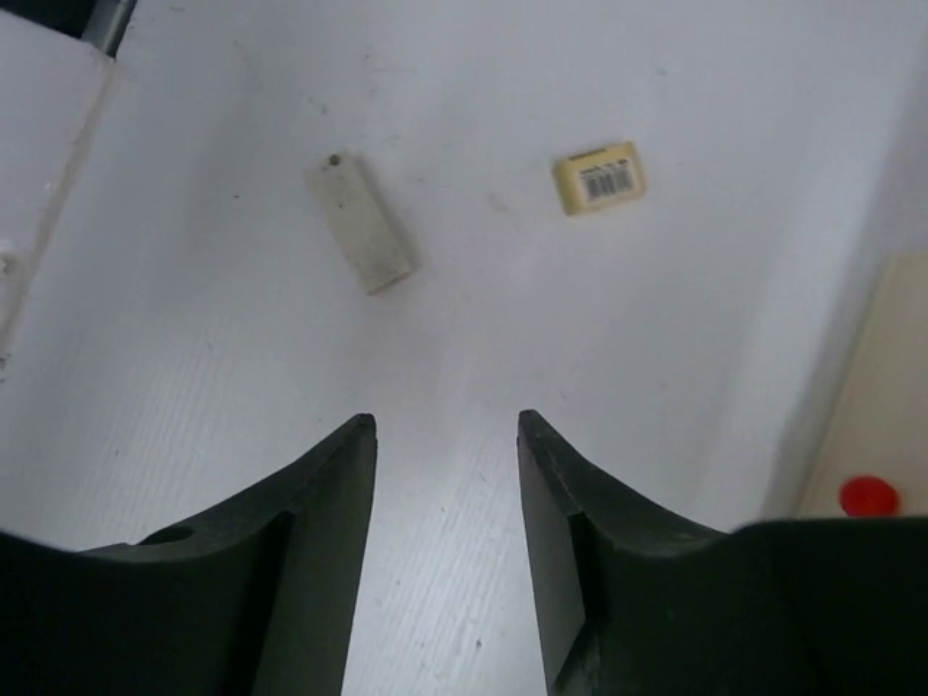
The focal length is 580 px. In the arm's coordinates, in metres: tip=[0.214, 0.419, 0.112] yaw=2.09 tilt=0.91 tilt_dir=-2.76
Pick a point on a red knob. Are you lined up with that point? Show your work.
Red knob: pixel (867, 496)
Spot straight below the gripper: (417, 404)
Error right in the picture: about 0.168 m
Error up in the picture: about -0.037 m
Picture right, in the arm's axes = (cos(yaw), sin(yaw)) = (cos(2.09), sin(2.09)) = (-0.496, 0.868)
Picture up, in the arm's axes = (-sin(yaw), cos(yaw)) = (-0.868, -0.496)
Move = error right * picture right + error up * picture up = 0.168 * (-0.496, 0.868) + (-0.037) * (-0.868, -0.496) = (-0.051, 0.164) m
Target = tip + move = (0.214, 0.419) + (-0.051, 0.164) = (0.163, 0.583) m
Distance to move = sqrt((-0.051)^2 + 0.164^2) = 0.172 m
Lined up (within 0.02 m)? 0.172 >= 0.02, so no
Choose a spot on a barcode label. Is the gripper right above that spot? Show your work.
Barcode label: pixel (606, 180)
Spot straight below the gripper: (417, 404)
Error right in the picture: about 0.076 m
Error up in the picture: about 0.090 m
Picture right, in the arm's axes = (cos(yaw), sin(yaw)) = (cos(2.09), sin(2.09)) = (-0.496, 0.868)
Picture up, in the arm's axes = (-sin(yaw), cos(yaw)) = (-0.868, -0.496)
Move = error right * picture right + error up * picture up = 0.076 * (-0.496, 0.868) + 0.090 * (-0.868, -0.496) = (-0.116, 0.021) m
Target = tip + move = (0.214, 0.419) + (-0.116, 0.021) = (0.098, 0.440) m
Distance to move = sqrt((-0.116)^2 + 0.021^2) = 0.118 m
Lined up (within 0.02 m)? 0.118 >= 0.02, so no
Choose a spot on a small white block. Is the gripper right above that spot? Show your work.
Small white block: pixel (369, 242)
Spot straight below the gripper: (417, 404)
Error right in the picture: about -0.020 m
Error up in the picture: about 0.064 m
Picture right, in the arm's axes = (cos(yaw), sin(yaw)) = (cos(2.09), sin(2.09)) = (-0.496, 0.868)
Picture up, in the arm's axes = (-sin(yaw), cos(yaw)) = (-0.868, -0.496)
Move = error right * picture right + error up * picture up = -0.020 * (-0.496, 0.868) + 0.064 * (-0.868, -0.496) = (-0.046, -0.049) m
Target = tip + move = (0.214, 0.419) + (-0.046, -0.049) = (0.168, 0.370) m
Distance to move = sqrt((-0.046)^2 + (-0.049)^2) = 0.067 m
Lined up (within 0.02 m)? 0.067 >= 0.02, so no
